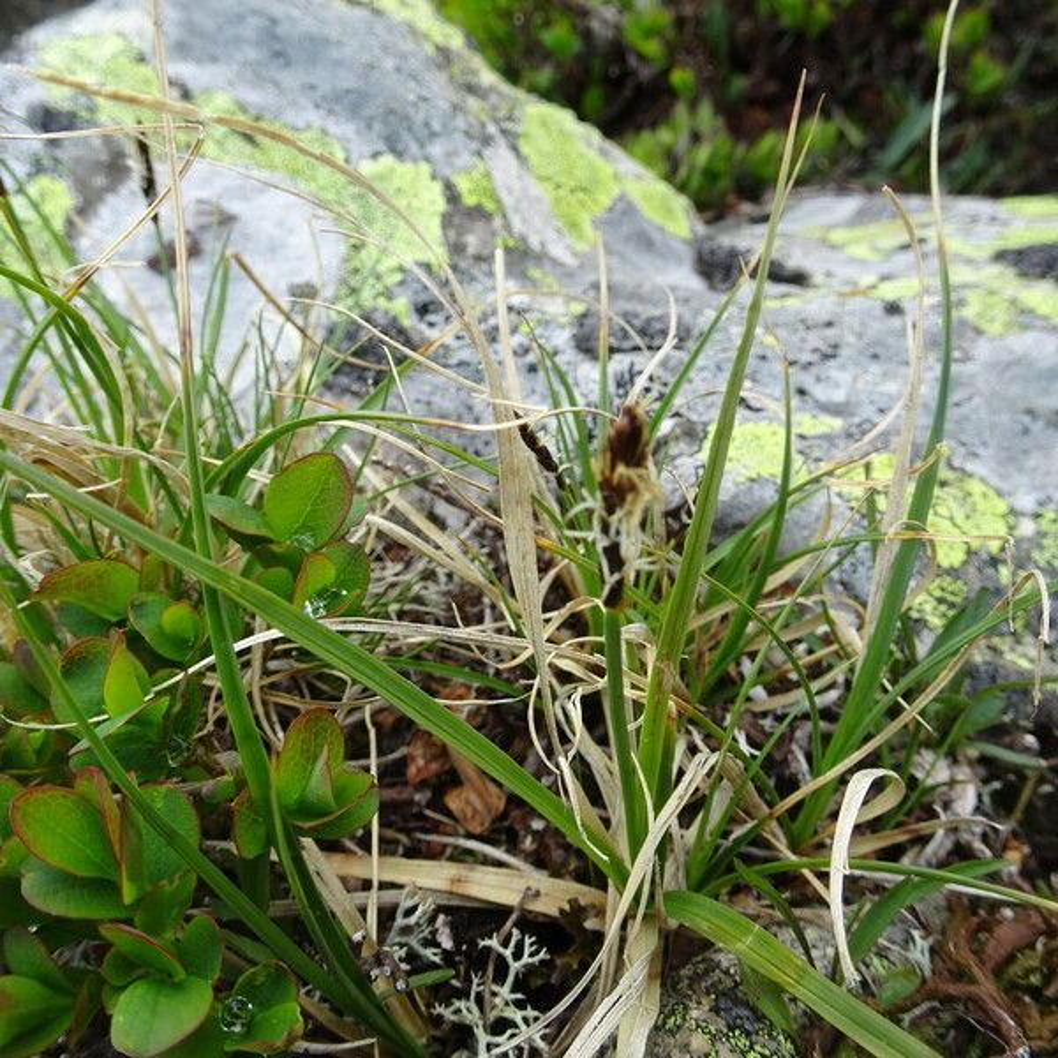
Which is at less depth: point [81, 588] or point [960, 533]? Tell me briefly.
=> Of point [81, 588] and point [960, 533], the shallower in depth is point [81, 588].
Distance of point [81, 588] relative to the green leaf located at [152, 845]? Tell me briefly.
=> Measured point to point, the green leaf located at [152, 845] and point [81, 588] are 47 mm apart.
Between point [923, 709] and the green grass blade located at [702, 521], what's the distance? Tell me briefly.
=> Point [923, 709] and the green grass blade located at [702, 521] sit about 89 mm from each other.
